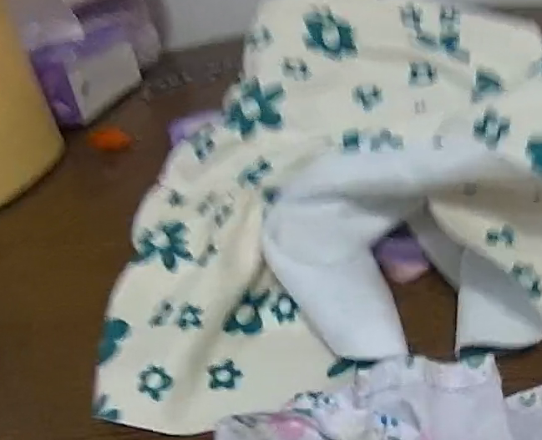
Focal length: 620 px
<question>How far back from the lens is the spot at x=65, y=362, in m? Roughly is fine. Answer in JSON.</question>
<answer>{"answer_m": 0.27}</answer>
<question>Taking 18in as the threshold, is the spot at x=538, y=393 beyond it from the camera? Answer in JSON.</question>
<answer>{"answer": false}</answer>
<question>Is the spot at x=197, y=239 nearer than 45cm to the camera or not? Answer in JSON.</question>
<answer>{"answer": true}</answer>
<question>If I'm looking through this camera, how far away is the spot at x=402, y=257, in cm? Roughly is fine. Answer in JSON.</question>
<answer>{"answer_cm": 26}</answer>
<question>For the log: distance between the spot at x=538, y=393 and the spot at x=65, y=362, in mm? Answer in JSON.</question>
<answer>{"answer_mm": 205}</answer>
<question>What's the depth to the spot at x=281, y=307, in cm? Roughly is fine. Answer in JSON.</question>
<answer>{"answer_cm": 24}</answer>
